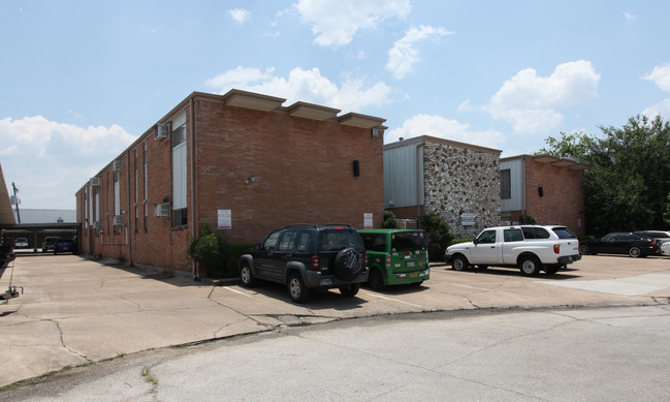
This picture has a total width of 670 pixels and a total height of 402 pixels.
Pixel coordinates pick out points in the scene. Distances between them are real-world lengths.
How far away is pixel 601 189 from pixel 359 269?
29.7 metres

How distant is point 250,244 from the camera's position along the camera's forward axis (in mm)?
14938

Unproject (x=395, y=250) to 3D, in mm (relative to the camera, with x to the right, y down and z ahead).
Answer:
(1683, 1369, 12586)

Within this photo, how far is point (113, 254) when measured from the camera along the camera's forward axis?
2845 cm

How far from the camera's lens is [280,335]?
821 centimetres

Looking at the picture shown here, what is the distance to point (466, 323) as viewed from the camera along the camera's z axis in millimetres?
9047

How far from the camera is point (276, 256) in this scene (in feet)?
38.7

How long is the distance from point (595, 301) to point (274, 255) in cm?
837

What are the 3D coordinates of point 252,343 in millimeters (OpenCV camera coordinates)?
(-1372, 2366, 7566)

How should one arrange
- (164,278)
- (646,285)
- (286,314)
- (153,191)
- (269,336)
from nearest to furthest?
(269,336) → (286,314) → (646,285) → (164,278) → (153,191)

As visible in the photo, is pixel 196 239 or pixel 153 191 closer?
pixel 196 239

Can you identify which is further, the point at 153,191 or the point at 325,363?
the point at 153,191

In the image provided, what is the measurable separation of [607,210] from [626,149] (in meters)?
6.24

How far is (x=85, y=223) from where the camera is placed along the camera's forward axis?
1602 inches

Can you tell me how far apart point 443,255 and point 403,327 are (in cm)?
1312

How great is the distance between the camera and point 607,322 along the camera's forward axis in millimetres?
9039

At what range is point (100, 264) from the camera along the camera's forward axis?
26.5 metres

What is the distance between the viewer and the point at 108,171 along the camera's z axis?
1166 inches

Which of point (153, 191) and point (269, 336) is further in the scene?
point (153, 191)

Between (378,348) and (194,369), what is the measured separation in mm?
2687

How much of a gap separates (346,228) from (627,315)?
6507mm

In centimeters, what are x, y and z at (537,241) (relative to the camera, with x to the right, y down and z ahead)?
(708, 141, 1595)

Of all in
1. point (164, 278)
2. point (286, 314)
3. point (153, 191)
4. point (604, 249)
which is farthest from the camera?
point (604, 249)
